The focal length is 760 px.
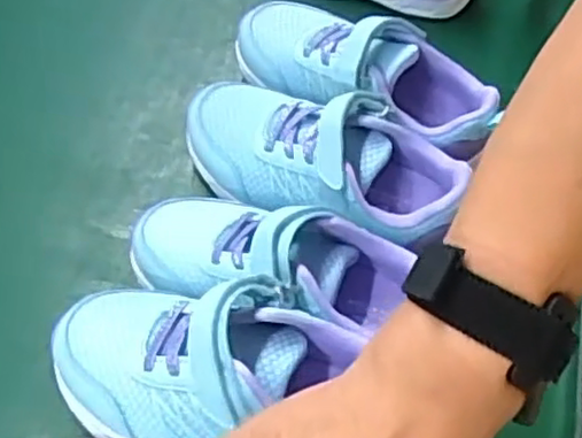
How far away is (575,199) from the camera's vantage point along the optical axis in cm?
25.3

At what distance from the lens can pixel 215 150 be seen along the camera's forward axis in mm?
466

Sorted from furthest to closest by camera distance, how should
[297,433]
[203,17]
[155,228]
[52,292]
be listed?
[203,17] → [52,292] → [155,228] → [297,433]

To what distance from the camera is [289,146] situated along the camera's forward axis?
44.5 centimetres

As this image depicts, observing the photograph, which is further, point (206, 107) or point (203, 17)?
point (203, 17)

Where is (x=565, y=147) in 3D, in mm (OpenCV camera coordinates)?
(95, -25, 259)

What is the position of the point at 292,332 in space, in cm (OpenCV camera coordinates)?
(0.1, 5.3, 36.7)

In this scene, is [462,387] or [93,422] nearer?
[462,387]

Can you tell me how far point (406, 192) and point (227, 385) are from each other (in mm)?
186

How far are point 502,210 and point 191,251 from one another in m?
0.202

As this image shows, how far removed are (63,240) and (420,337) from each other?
0.943ft

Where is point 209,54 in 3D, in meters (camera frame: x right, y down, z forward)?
(-0.060, -0.121, 0.556)

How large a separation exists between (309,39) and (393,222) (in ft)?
0.478

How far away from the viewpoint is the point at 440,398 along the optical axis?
0.264 m

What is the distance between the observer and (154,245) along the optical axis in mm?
431

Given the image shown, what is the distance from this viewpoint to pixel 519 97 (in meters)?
0.279

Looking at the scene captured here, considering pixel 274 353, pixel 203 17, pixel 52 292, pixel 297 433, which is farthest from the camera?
pixel 203 17

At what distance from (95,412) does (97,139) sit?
19.9cm

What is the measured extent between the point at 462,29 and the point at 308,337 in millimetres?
318

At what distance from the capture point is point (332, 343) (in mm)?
371

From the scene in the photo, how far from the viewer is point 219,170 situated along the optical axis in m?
0.469

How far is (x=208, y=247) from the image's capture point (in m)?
0.417

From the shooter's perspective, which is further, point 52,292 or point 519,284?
point 52,292
